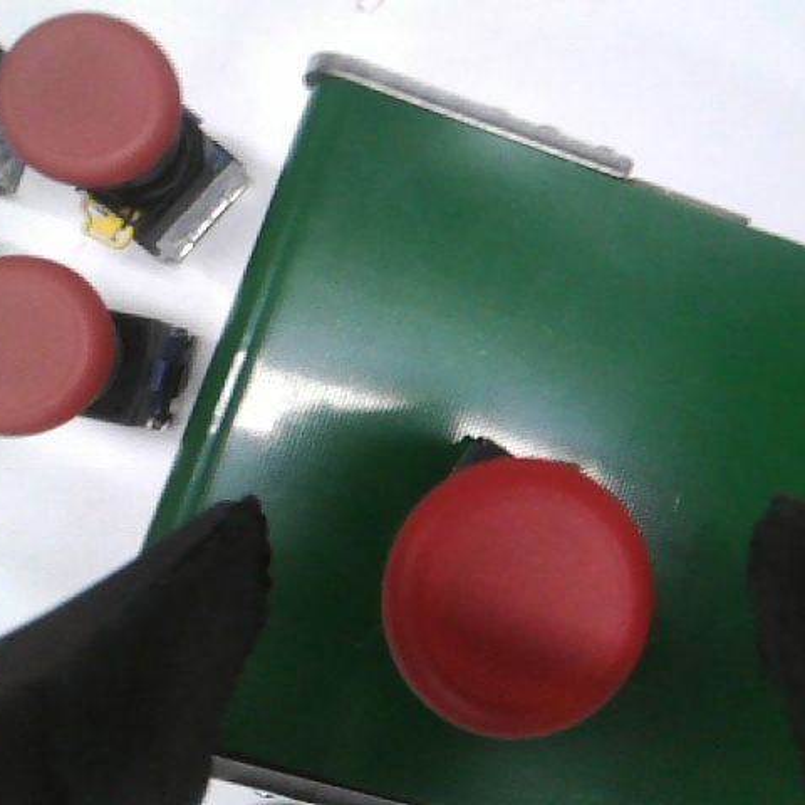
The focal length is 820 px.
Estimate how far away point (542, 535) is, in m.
0.128
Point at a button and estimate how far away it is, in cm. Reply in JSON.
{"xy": [517, 596], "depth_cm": 12.6}
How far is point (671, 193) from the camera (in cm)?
20.3
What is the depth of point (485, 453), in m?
0.177
